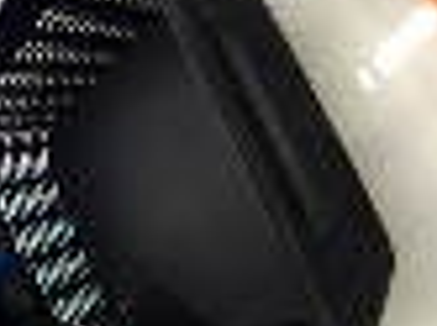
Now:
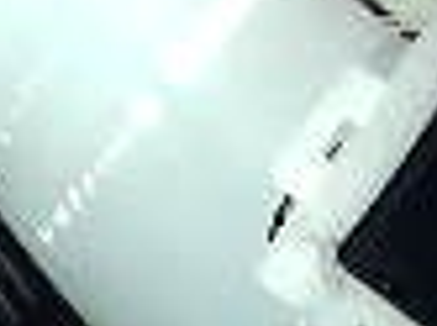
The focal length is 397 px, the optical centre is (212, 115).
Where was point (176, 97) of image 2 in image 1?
[386, 16]
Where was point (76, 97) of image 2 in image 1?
[346, 15]
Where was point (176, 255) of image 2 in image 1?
[376, 82]
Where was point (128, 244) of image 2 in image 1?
[356, 78]
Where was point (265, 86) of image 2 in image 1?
[418, 12]
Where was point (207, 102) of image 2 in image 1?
[397, 18]
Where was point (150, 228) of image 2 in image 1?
[367, 70]
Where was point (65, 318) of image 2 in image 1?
[320, 110]
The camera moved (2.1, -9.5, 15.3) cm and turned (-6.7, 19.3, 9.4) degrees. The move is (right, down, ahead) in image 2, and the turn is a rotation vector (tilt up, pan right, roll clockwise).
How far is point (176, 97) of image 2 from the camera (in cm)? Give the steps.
In image 1: (386, 16)
Lens distortion: too large to triangulate
Depth by eye ≈ 8.7 cm
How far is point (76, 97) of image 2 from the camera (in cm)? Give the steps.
In image 1: (346, 15)
Lens distortion: too large to triangulate
Depth by eye ≈ 9.4 cm
